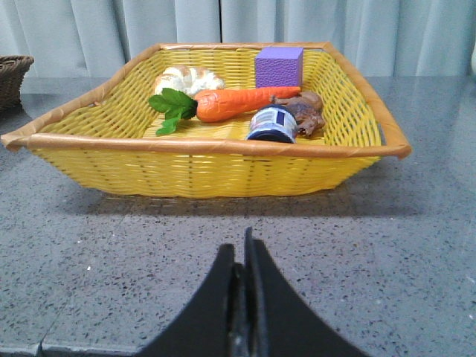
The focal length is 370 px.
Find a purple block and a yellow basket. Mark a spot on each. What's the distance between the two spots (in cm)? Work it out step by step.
Purple block: at (279, 67), depth ~ 49.5 cm
Yellow basket: at (209, 167), depth ~ 26.4 cm
Gap in the image plane ~ 15.7 cm
Depth gap = 49.5 - 26.4 = 23.1 cm
Total distance = sqrt(gap in the image plane**2 + depth gap**2) = sqrt(15.7**2 + 23.1**2) = 27.9 cm
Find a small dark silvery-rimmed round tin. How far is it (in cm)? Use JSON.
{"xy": [273, 123], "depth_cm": 31.9}
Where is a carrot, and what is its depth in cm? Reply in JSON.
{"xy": [242, 103], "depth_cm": 45.7}
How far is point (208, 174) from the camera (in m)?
0.270
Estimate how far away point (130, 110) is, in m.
0.446
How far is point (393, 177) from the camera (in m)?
0.340
